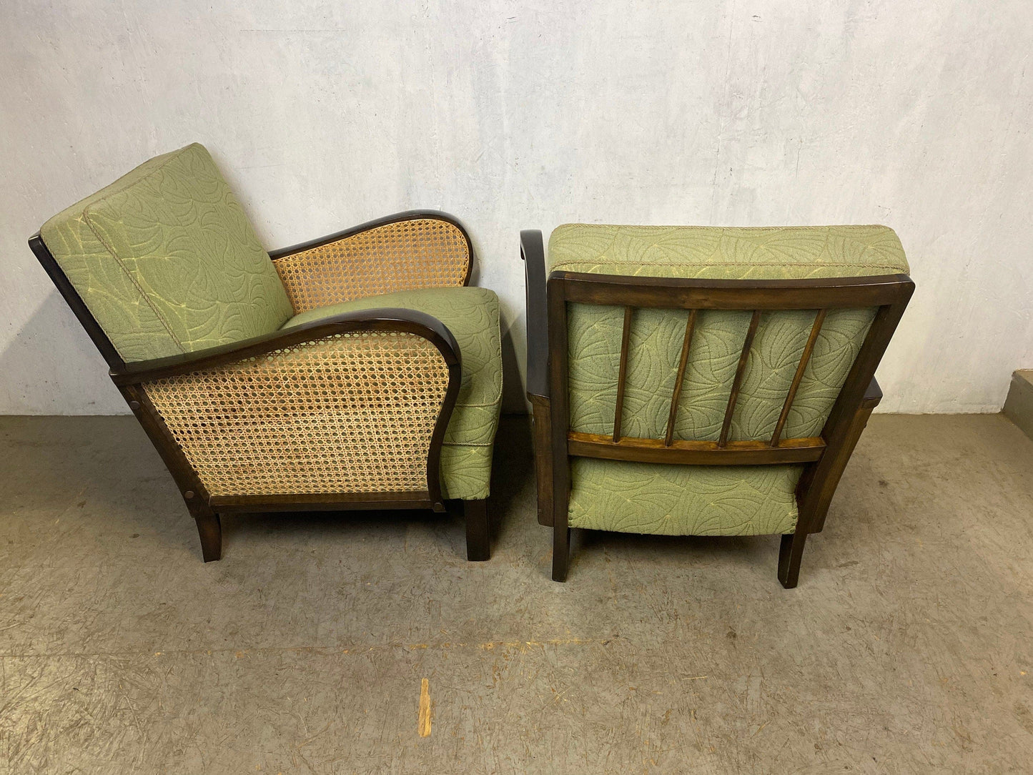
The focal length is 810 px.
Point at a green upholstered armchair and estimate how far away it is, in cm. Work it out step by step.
Position in the image: (285, 350)
Endpoints: (41, 231), (487, 445)
Size in pixels = √((487 - 41)² + (445 - 231)²) = 495 px
True size ≈ 80.0 cm
Distance = focal length · true size / size in pixels = 810 · 80.0 / 495 = 130.9 cm
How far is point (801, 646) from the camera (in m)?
1.26
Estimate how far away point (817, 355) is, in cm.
108.5
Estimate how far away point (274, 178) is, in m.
1.63
